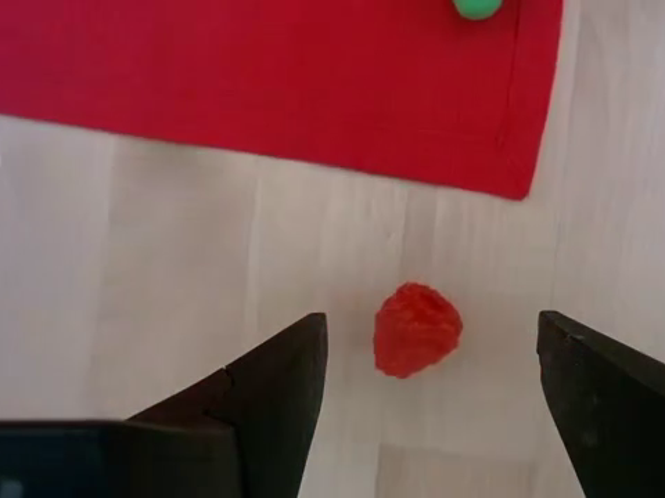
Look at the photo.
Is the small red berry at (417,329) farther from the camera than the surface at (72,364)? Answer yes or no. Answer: No.
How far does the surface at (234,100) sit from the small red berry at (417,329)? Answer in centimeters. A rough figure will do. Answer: The distance is about 8 centimetres.
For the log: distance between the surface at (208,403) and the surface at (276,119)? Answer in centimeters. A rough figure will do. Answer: Around 9 centimetres, point to point.
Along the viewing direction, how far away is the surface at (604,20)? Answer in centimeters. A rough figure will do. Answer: Depth: 12 centimetres.
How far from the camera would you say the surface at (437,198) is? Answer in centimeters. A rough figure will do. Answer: It's about 12 centimetres away.
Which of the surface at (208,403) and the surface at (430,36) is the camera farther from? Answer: That's the surface at (430,36).
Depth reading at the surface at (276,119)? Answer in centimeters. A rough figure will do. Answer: Roughly 13 centimetres from the viewpoint.
